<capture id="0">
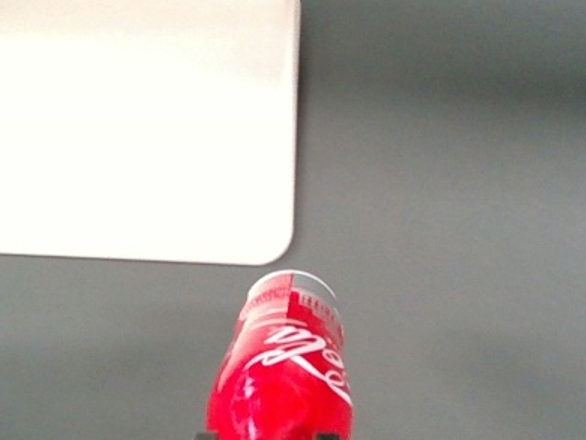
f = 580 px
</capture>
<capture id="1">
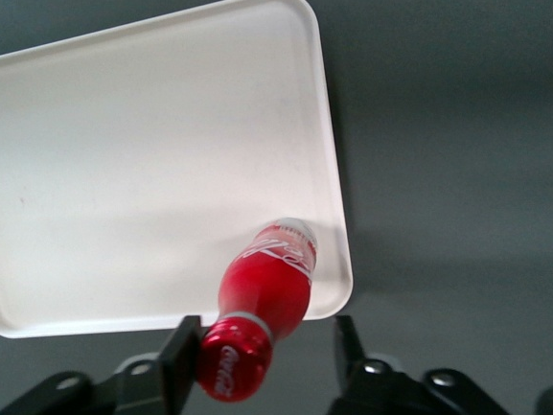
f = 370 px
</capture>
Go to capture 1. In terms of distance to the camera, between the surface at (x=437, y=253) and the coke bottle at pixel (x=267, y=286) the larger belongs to the surface at (x=437, y=253).
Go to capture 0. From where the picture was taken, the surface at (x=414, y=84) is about 52.1cm away.
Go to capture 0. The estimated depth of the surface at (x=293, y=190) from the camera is 53.3cm.
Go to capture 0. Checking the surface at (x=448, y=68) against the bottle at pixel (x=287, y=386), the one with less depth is the bottle at pixel (x=287, y=386).
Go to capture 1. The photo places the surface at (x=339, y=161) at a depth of 29.8cm.
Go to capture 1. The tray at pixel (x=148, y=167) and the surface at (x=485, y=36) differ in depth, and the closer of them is the surface at (x=485, y=36).
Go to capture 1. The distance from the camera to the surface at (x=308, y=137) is 30.0cm.
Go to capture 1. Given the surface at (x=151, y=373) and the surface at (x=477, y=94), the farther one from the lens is the surface at (x=477, y=94).
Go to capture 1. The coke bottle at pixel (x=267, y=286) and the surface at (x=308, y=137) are 16.1cm apart.
